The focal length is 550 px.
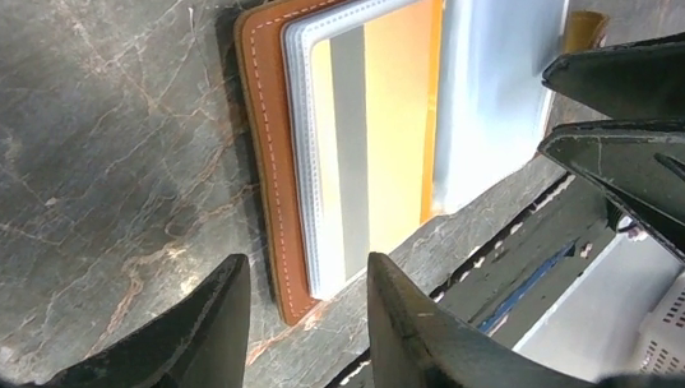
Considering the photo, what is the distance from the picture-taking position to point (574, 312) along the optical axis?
0.454 metres

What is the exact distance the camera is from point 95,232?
12.8 cm

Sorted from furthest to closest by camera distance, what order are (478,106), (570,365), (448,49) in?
(570,365)
(478,106)
(448,49)

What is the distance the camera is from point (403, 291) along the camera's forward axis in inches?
4.39

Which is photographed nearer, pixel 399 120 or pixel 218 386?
pixel 218 386

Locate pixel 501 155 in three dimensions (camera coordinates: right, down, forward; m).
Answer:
(0.065, -0.016, 0.230)

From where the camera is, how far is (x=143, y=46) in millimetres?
118

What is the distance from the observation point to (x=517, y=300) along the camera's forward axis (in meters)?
0.345

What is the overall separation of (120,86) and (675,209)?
0.614ft

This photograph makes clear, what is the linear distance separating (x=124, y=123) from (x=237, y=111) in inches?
1.21

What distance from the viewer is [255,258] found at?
0.170m

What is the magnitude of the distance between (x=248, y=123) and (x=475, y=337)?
0.084 metres

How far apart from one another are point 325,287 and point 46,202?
0.093 metres

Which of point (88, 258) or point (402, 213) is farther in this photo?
point (402, 213)

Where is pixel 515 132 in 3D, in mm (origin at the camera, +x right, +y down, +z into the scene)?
(71, -25, 231)

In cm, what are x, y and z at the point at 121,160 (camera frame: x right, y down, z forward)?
(-5.1, -0.8, 12.5)

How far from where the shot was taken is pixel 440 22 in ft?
0.568

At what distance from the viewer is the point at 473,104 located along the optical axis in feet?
0.650

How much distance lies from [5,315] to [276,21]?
3.65 inches

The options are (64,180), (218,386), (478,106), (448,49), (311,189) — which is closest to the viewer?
(218,386)

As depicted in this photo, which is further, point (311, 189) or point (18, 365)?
point (311, 189)

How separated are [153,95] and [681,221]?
18.5cm

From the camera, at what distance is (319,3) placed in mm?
140
